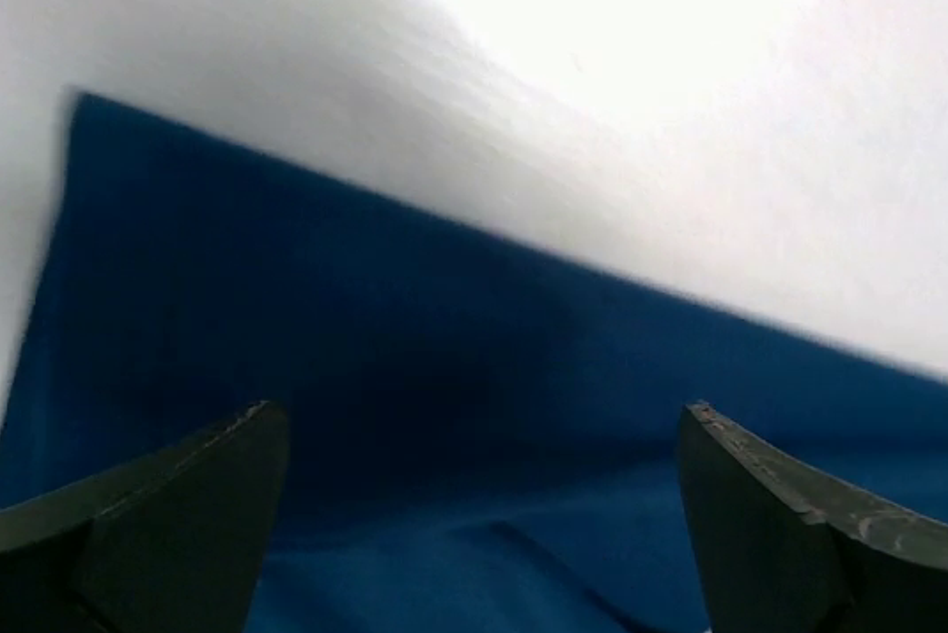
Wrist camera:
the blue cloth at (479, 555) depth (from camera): 9.4 inches
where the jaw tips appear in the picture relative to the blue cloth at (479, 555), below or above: above
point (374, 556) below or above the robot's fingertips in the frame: below
